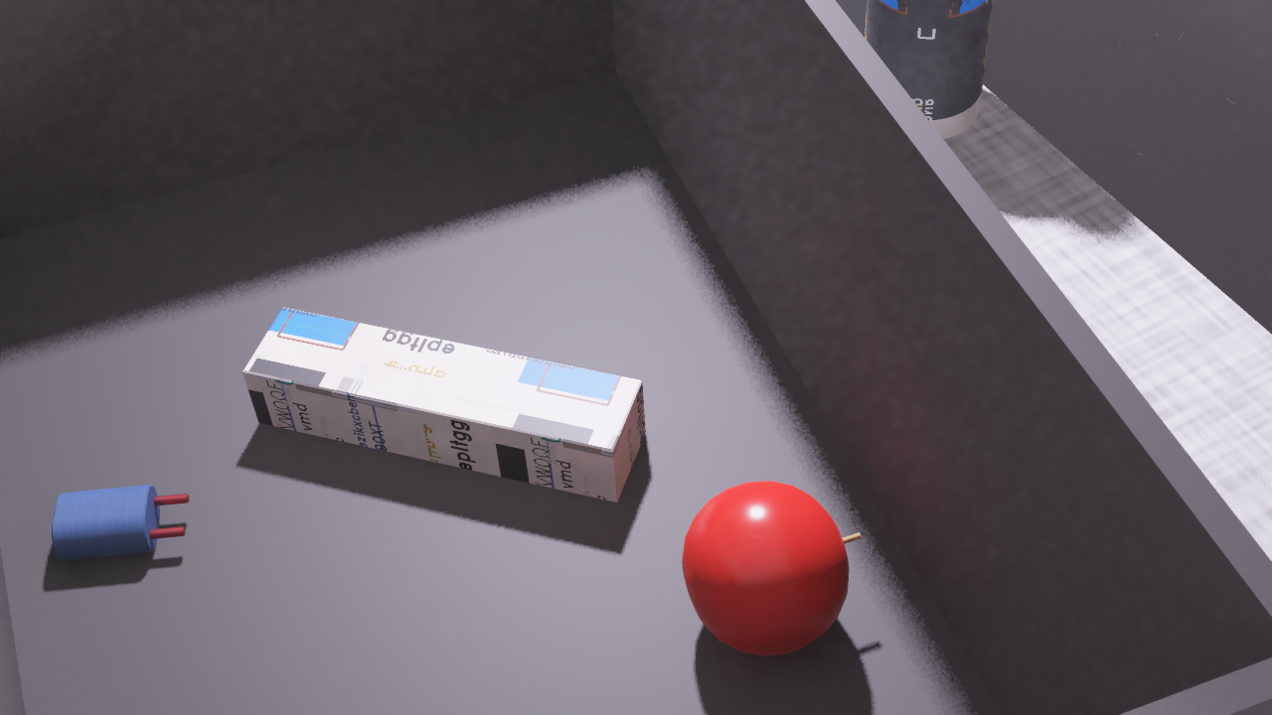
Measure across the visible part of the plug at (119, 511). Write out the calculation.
Physical size ≈ 3.1 cm
Edge pixels: (117, 487), (123, 553)
Size in pixels = sqrt((123 - 117)^2 + (553 - 487)^2) = 66 px
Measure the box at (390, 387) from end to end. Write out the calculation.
Physical size ≈ 18.7 cm
Edge pixels: (252, 357), (640, 443)
Size in pixels = sqrt((640 - 252)^2 + (443 - 357)^2) = 397 px
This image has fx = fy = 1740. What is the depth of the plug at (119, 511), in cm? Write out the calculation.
Distance = focal length * physical size / size in pixels = 1740 * 3.1 / 66 = 81.7 cm
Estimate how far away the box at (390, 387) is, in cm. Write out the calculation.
Distance = focal length * physical size / size in pixels = 1740 * 18.7 / 397 = 82.0 cm
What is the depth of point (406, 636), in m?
0.753
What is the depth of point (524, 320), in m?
0.878
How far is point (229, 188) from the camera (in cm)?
95.8
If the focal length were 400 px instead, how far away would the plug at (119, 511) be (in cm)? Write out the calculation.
Distance = focal length * physical size / size in pixels = 400 * 3.1 / 66 = 18.8 cm
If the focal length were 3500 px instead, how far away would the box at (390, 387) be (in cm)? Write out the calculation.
Distance = focal length * physical size / size in pixels = 3500 * 18.7 / 397 = 164.9 cm
